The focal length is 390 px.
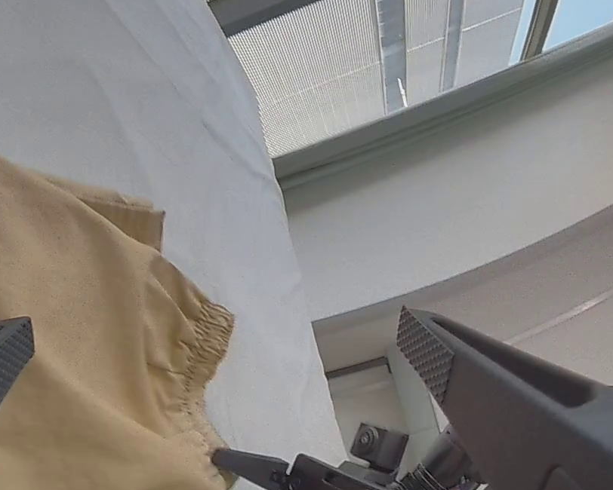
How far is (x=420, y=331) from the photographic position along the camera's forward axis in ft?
0.32

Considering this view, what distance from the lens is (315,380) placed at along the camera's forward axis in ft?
3.09

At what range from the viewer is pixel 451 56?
1.82 metres

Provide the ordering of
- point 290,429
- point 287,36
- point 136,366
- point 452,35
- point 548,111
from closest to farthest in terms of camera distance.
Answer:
point 136,366
point 290,429
point 287,36
point 452,35
point 548,111

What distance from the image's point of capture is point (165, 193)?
403 millimetres

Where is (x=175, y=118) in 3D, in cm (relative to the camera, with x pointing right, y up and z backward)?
(-17.5, 16.8, -49.0)

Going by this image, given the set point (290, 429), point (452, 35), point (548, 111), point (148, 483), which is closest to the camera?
point (148, 483)

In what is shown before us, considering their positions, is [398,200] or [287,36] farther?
[398,200]

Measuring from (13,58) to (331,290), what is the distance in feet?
6.40

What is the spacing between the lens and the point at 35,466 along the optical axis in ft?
0.44

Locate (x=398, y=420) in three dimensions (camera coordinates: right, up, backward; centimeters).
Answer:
(58.2, -108.5, -246.6)

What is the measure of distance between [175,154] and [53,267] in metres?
0.32

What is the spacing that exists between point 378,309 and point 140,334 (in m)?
2.07

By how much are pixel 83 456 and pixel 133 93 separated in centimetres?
35.6

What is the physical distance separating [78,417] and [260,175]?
925mm

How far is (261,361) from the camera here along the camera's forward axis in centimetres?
58.1

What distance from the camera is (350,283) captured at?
2.08 m

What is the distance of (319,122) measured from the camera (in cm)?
194.7

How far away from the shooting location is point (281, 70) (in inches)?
61.46

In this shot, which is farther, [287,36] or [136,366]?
[287,36]

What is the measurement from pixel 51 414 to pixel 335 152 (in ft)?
6.45

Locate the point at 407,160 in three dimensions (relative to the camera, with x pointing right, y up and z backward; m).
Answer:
(0.552, 0.434, -2.108)

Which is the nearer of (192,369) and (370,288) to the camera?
(192,369)
